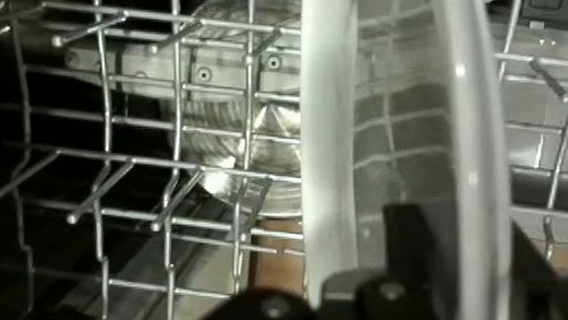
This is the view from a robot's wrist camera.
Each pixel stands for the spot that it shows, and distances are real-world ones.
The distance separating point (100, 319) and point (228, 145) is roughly 13.2 cm.
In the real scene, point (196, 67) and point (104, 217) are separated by 10.9 cm, point to point.
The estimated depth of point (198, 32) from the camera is 45.5 cm.
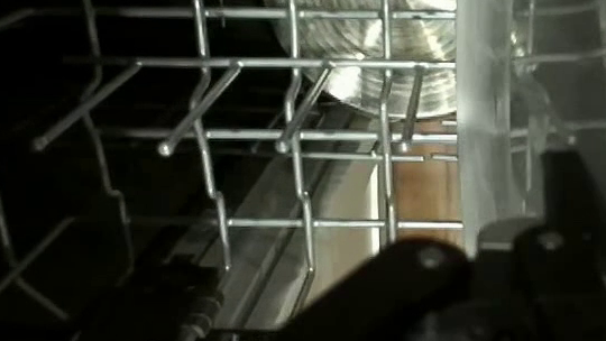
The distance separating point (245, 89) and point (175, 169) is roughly 5.1 cm.
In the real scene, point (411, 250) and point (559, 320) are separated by 2.9 cm, point to point.
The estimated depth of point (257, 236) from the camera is 43.1 cm.
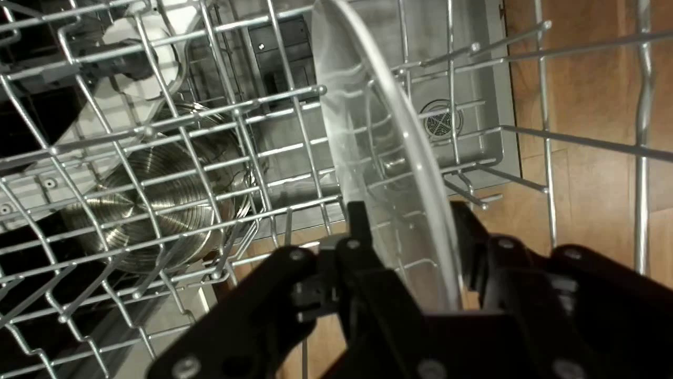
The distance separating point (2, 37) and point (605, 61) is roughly 106.3 cm.
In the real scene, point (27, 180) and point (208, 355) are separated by 31.3 cm, point to point.
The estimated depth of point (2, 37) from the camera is 25.8 cm.
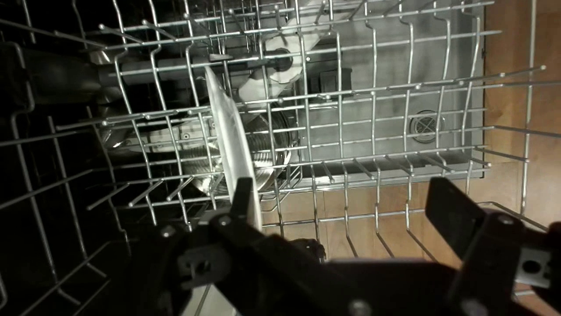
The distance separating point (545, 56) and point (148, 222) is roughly 114.0 cm.
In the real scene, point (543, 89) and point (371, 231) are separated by 66.4 cm, point to point.
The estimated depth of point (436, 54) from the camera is 75.2 cm.
